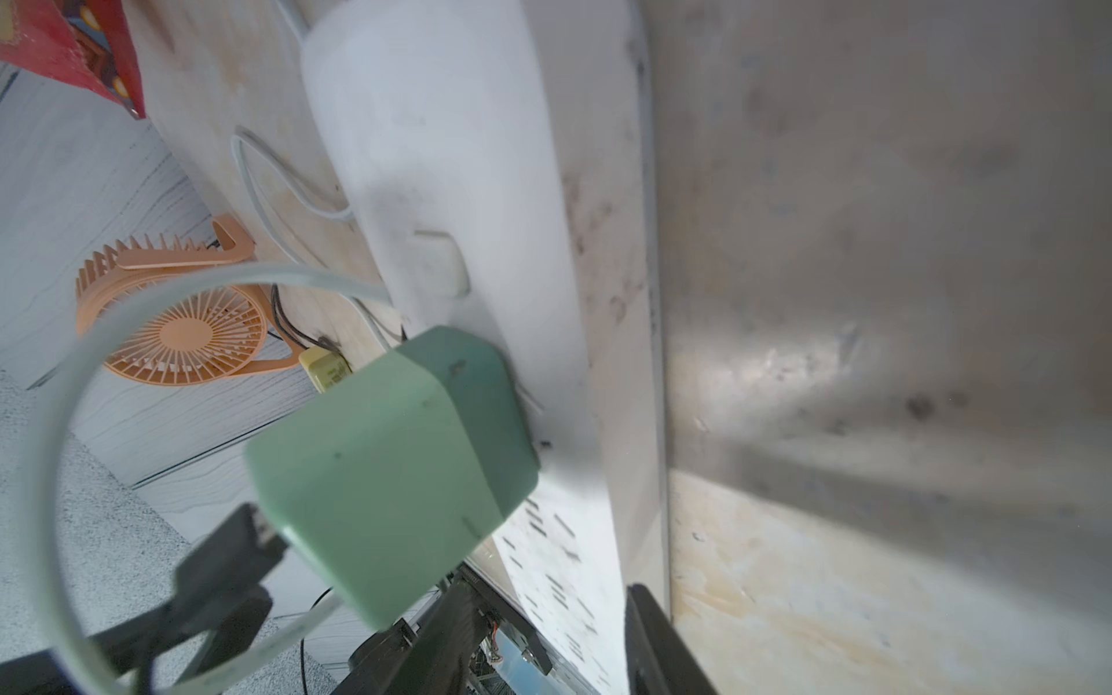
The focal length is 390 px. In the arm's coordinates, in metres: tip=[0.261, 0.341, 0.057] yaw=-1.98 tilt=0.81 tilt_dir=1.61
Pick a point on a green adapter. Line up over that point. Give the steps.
Green adapter: at (391, 474)
Going straight down, the gripper lands at: (580, 547)
Error right in the picture ≈ -0.022 m
Error up in the picture ≈ 0.043 m
Picture right, in the arm's axes = (cos(yaw), sin(yaw)) = (cos(-1.98), sin(-1.98)) = (-0.398, -0.917)
Picture up, in the arm's axes = (-sin(yaw), cos(yaw)) = (0.917, -0.398)
Move = error right × picture right + error up × picture up = -0.022 × (-0.398, -0.917) + 0.043 × (0.917, -0.398) = (0.048, 0.003) m
New position = tip + move = (0.261, 0.341) + (0.048, 0.003) = (0.309, 0.344) m
Distance to move = √(0.048² + 0.003²) = 0.048 m
Already lined up (within 0.02 m)? 0.048 ≥ 0.02, so no
